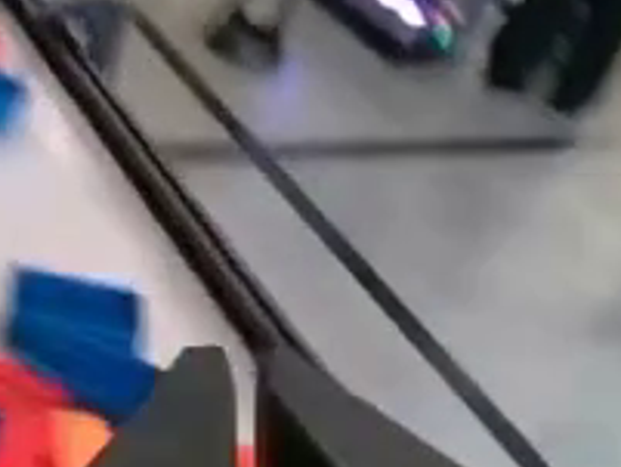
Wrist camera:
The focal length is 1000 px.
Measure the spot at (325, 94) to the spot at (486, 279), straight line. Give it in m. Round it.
~0.8 meters

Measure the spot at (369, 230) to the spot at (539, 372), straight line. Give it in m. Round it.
~0.5 meters

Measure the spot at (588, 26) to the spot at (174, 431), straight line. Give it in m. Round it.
~3.3 meters

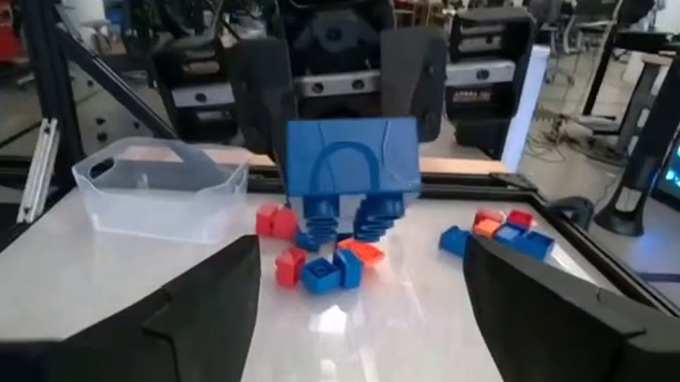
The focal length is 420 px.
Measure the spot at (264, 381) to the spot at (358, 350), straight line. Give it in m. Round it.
~0.1 meters

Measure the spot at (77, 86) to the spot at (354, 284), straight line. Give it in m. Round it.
~0.6 meters

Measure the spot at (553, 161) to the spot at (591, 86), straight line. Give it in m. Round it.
~1.0 meters

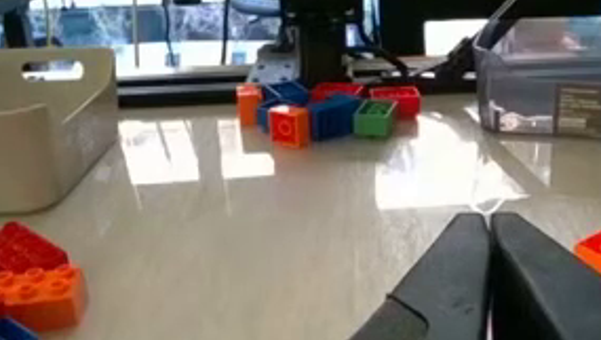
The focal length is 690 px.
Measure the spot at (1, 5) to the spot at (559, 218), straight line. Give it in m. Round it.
~1.9 meters

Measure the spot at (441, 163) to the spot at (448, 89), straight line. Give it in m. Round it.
~0.2 meters

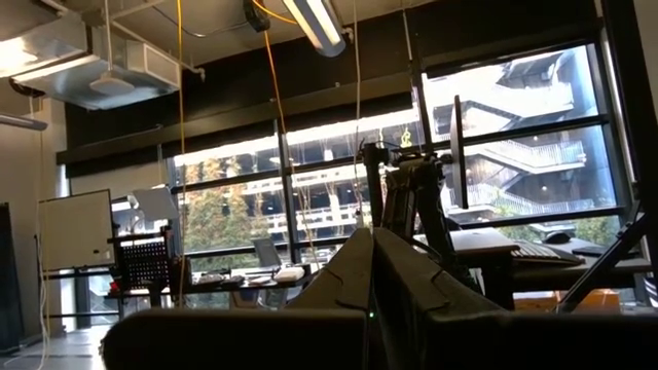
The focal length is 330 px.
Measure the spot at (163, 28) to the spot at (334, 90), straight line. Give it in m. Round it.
~1.6 meters

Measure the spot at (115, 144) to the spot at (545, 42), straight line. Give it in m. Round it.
~4.3 meters

